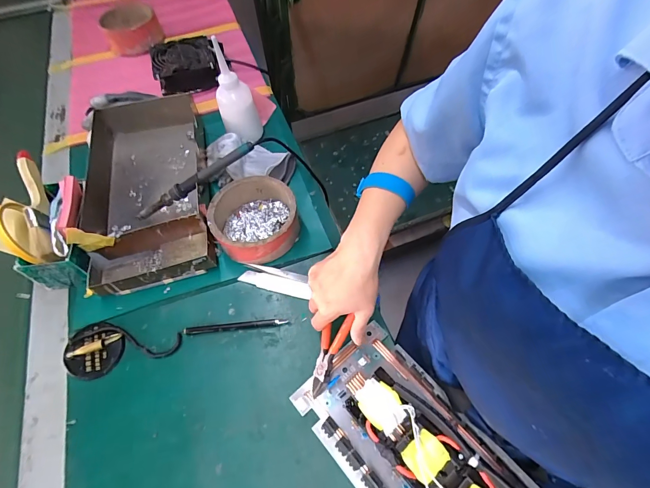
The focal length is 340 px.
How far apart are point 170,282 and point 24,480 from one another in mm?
252

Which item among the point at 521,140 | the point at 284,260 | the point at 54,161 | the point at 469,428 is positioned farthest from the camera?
the point at 54,161

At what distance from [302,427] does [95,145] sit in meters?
0.56

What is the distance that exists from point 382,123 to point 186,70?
0.97m

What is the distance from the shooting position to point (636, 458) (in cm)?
17.2

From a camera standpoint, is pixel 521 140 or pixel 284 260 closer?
pixel 521 140

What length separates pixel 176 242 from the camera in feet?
1.55

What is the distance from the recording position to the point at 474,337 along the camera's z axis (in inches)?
10.39

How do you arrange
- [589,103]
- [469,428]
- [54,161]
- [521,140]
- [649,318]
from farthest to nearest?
[54,161] > [469,428] > [521,140] > [589,103] > [649,318]

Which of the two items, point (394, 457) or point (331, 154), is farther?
point (331, 154)

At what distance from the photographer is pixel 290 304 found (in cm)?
45.9

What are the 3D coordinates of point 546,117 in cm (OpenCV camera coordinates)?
(13.2, -7.5, 20.2)

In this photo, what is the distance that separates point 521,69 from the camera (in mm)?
209

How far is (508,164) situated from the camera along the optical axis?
0.715 feet

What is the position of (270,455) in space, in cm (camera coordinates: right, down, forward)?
(-6.0, 23.3, 37.3)

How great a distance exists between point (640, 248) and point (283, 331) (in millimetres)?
365

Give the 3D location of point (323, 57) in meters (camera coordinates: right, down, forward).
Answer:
(-0.004, -0.605, 1.102)

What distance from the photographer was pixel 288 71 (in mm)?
1078

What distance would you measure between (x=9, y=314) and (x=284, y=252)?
15.59 inches

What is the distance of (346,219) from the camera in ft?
3.91

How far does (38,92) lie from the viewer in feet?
2.91

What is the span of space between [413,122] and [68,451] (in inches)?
20.15

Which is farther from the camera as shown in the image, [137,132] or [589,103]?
[137,132]
